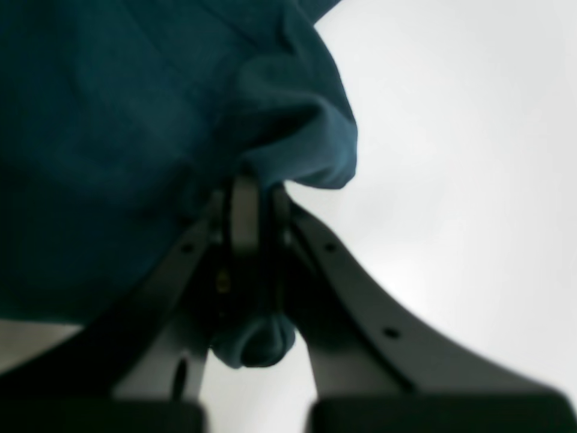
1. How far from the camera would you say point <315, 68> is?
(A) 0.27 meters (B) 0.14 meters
(B) 0.14 meters
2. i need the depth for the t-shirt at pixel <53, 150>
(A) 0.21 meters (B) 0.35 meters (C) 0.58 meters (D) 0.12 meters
(D) 0.12 meters
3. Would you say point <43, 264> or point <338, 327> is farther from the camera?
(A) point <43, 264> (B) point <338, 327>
(A) point <43, 264>
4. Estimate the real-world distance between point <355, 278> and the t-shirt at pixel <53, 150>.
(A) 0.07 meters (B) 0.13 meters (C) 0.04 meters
(B) 0.13 meters
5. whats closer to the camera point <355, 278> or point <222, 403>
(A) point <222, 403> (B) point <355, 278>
(B) point <355, 278>
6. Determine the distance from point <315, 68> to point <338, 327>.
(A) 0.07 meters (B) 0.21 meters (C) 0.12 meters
(C) 0.12 meters
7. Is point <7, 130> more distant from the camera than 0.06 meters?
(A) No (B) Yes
(B) Yes
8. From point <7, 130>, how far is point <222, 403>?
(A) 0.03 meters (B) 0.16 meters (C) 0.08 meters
(B) 0.16 meters
